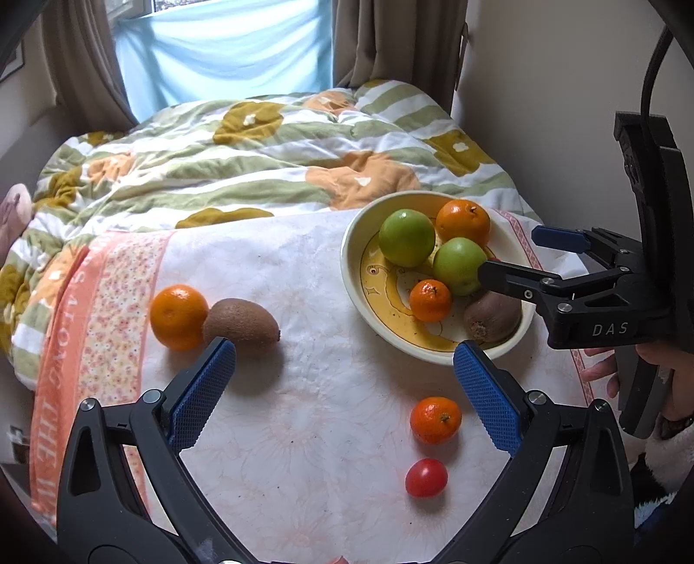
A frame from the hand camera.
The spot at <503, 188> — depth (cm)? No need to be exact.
57 cm

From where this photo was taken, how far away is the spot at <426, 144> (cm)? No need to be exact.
74 cm

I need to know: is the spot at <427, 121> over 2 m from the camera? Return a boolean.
false

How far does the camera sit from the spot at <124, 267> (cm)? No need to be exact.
25 cm

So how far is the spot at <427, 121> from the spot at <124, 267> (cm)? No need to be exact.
95 cm

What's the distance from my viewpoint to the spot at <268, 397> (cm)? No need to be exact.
19 cm

